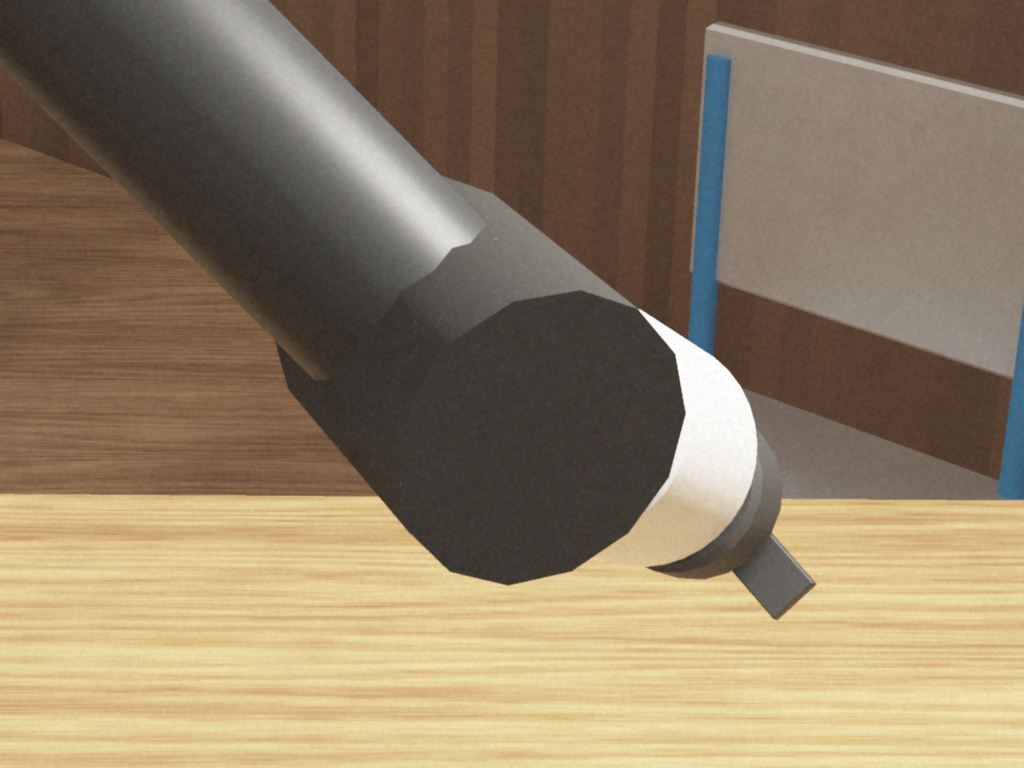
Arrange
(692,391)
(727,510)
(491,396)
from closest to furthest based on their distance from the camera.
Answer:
(491,396), (692,391), (727,510)

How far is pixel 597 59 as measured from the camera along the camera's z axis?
3346 mm

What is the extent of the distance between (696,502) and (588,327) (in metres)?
0.136

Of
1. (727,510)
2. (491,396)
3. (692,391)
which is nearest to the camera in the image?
(491,396)

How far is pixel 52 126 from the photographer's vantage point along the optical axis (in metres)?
4.296

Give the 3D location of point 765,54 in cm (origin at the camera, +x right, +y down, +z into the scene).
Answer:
(25.2, -32.7, 219.9)

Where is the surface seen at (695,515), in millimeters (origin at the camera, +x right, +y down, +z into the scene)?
(53, 38, 644)

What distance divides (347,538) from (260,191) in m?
0.655

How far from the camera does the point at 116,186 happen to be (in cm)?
418.8

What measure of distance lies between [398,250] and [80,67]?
8.6 centimetres

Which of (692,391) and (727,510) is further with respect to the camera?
(727,510)

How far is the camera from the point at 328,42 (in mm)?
3718

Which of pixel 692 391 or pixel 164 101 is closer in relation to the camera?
pixel 164 101

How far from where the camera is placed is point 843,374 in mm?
3228

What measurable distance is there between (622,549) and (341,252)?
0.157 meters

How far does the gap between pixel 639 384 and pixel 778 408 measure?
1.819 meters

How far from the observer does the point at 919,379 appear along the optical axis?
3.143 meters

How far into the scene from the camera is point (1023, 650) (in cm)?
108.1

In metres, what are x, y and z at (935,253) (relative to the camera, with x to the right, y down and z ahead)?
(0.409, -0.126, 2.141)

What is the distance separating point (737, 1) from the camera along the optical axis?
314.4cm

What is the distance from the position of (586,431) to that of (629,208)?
9.479ft

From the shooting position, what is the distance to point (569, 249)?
11.502ft
